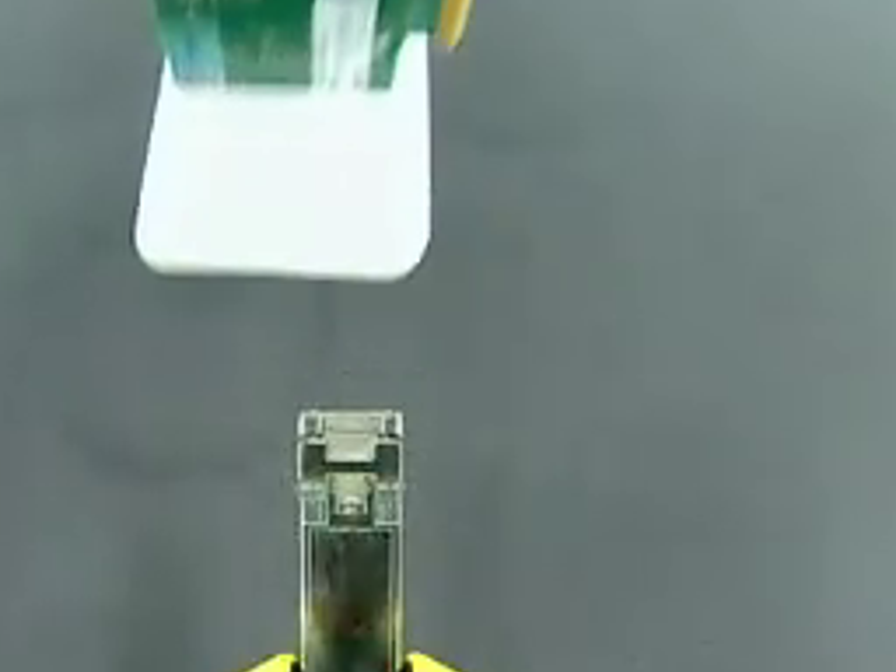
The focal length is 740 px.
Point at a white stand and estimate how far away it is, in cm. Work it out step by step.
Location: (267, 180)
Opposite edges: (148, 157), (428, 157)
Apparent size = 428 - 148 = 280 px
Physical size: about 8.1 cm
Distance from the camera = focal length * physical size / apparent size = 740 * 8.1 / 280 = 21.4 cm
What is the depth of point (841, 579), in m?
0.187
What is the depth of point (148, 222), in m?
0.196
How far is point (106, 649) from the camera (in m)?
0.170
